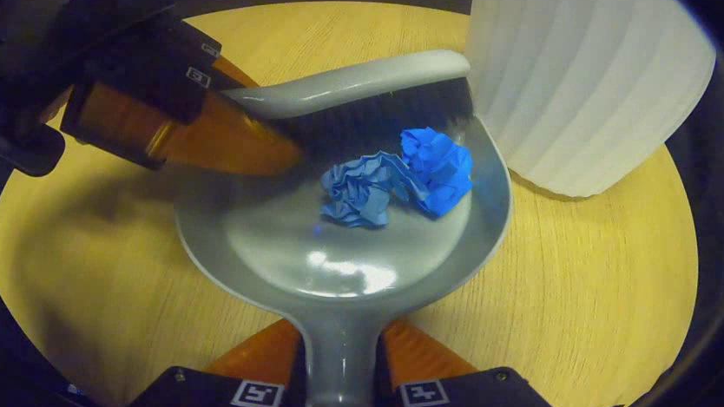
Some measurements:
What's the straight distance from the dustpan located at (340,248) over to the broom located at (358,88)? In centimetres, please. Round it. 11cm
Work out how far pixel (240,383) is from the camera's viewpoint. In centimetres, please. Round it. 7cm
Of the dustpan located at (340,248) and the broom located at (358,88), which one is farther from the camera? The dustpan
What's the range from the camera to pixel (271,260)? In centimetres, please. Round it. 16cm
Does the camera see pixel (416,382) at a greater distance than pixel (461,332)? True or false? False
